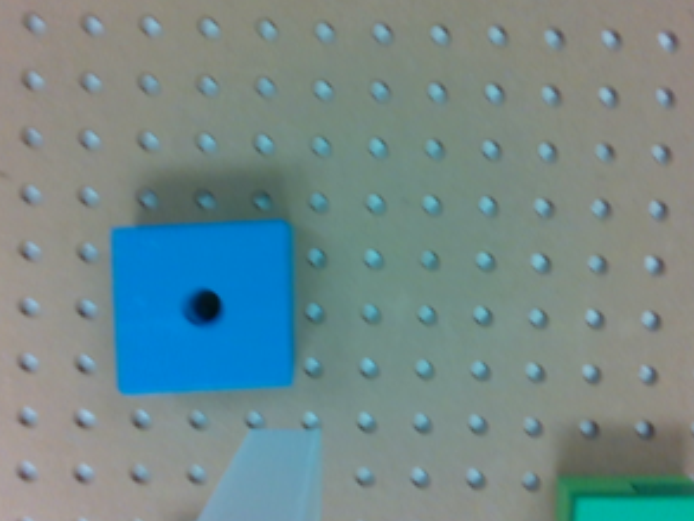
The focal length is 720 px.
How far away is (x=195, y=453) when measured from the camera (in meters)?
0.33

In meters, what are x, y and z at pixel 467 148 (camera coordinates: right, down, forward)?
(0.054, -0.050, 0.325)

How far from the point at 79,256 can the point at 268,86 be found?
113 millimetres

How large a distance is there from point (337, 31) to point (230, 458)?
19.7cm

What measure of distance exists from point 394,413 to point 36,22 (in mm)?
234

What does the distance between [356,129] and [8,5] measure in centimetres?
16.0

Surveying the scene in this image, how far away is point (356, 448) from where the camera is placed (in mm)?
332

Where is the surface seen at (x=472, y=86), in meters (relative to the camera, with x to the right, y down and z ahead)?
(0.056, -0.077, 0.324)

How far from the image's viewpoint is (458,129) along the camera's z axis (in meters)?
0.33

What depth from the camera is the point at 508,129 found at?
325mm

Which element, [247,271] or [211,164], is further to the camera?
[211,164]

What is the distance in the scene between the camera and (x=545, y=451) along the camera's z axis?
13.07 inches

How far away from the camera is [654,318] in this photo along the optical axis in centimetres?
33.0

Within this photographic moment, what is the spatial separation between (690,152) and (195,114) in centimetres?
22.1

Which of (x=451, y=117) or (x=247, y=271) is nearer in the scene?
(x=247, y=271)

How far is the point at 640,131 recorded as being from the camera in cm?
32.5

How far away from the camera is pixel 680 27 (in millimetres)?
323

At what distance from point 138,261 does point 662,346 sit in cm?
23.3

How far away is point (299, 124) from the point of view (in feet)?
1.06

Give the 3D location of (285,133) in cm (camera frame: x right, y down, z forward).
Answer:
(-2.7, -5.7, 32.4)

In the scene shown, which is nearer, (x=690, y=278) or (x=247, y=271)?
(x=247, y=271)
